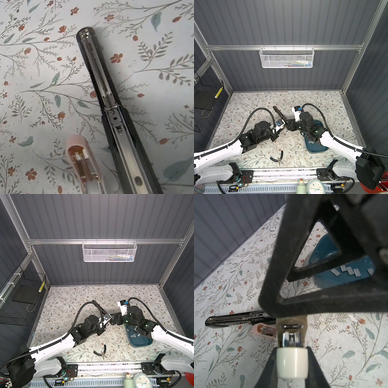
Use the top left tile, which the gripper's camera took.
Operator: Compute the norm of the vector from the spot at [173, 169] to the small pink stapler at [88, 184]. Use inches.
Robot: 3.5 in
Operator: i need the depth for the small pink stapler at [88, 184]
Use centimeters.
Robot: 25.6 cm
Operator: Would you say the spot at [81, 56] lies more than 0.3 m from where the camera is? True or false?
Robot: true
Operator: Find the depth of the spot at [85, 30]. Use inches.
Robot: 14.5 in
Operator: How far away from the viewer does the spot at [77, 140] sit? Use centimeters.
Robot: 23.8 cm
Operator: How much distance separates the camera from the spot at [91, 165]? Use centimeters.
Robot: 24.9 cm
